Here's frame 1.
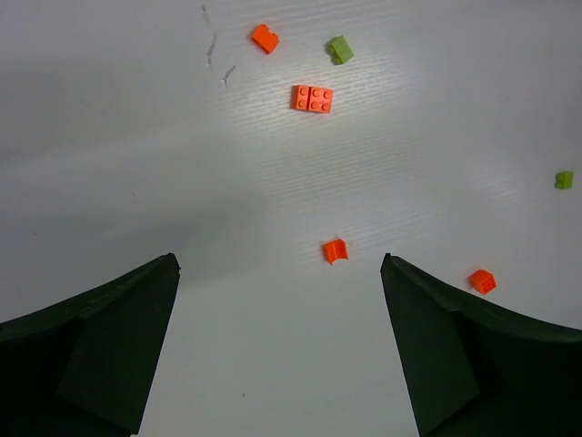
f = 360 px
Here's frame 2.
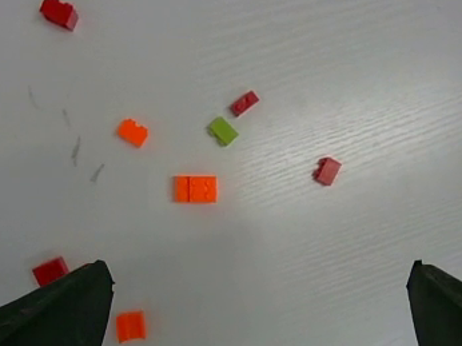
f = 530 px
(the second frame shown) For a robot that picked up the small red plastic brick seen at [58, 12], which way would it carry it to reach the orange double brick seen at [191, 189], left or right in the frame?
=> right
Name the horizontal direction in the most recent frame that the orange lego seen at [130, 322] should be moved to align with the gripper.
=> right
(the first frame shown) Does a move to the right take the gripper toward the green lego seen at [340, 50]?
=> yes
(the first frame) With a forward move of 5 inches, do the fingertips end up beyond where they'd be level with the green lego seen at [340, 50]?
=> no
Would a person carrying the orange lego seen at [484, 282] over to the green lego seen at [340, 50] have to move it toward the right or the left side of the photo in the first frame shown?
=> left
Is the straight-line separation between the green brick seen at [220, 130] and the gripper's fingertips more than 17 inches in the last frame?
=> no
